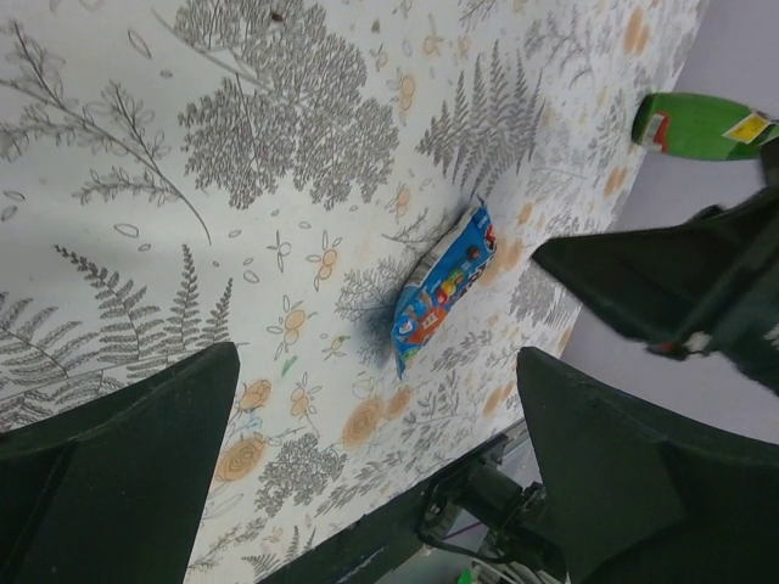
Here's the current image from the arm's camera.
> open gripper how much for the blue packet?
4 cm
